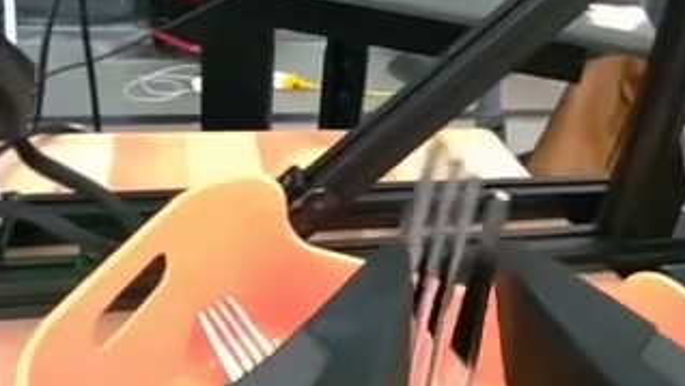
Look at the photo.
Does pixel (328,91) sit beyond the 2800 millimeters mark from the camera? no
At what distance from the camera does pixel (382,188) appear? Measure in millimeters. Looks like 403 millimeters.
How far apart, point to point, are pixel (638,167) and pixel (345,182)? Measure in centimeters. 16.2 centimeters
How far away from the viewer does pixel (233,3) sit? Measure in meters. 0.659 meters, roughly.
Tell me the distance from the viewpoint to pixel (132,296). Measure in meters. About 0.273 meters.
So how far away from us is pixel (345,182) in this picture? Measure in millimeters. Somewhere near 321 millimeters.
